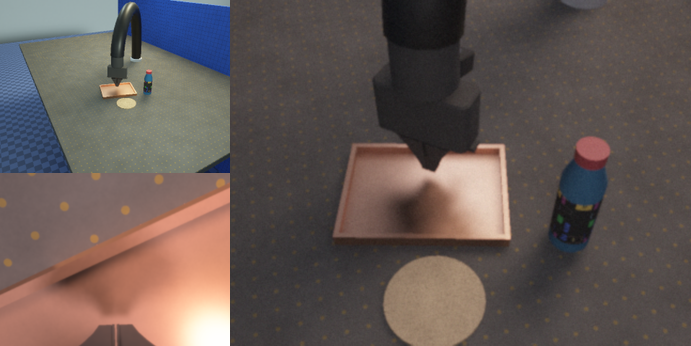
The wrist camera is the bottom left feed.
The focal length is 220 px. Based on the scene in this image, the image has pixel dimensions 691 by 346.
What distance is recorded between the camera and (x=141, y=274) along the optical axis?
0.114 metres

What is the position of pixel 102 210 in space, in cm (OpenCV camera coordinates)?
(-0.6, -2.4, 10.9)

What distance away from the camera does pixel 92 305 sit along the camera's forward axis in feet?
0.388

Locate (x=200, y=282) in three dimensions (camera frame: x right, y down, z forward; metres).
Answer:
(0.046, 0.012, 0.116)

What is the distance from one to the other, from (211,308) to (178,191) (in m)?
0.065

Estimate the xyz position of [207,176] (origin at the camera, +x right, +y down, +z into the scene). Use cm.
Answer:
(4.4, -3.9, 10.6)

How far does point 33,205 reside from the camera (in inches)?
4.27

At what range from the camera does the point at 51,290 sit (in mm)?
116

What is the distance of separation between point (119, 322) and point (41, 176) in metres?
0.083

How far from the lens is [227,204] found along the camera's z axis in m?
0.106

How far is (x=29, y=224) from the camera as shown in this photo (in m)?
0.111

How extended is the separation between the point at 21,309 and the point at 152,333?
0.074 metres

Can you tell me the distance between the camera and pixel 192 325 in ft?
0.400

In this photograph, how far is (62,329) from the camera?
0.399 ft

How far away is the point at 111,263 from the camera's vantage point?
112 millimetres
